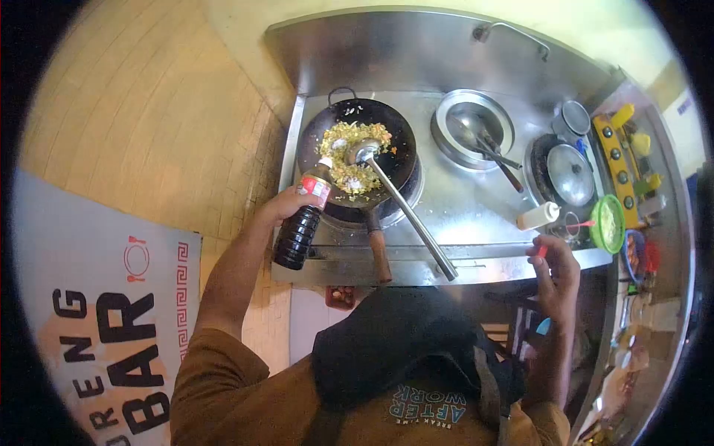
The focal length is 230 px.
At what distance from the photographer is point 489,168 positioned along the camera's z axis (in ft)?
2.346

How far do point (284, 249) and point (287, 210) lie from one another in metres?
0.088

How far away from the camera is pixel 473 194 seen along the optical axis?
2.308ft

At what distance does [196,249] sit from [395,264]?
643 millimetres

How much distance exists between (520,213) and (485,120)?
1.174ft

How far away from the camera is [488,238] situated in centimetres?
67.0

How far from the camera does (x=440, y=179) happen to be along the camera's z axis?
0.731 m

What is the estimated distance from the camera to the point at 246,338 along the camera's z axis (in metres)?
0.812

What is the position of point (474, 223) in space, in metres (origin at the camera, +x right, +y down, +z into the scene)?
(0.358, 0.010, 0.680)

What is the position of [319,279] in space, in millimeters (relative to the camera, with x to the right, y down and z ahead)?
(-262, 361, 1343)

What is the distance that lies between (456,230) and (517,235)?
237 mm

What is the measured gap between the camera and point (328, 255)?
2.439ft

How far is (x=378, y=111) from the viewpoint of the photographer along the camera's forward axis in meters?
0.683

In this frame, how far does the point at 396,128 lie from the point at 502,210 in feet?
1.478

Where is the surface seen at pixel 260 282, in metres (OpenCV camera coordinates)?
(-0.484, 0.294, 0.984)

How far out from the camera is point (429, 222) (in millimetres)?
699

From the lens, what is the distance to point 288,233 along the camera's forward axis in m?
0.474
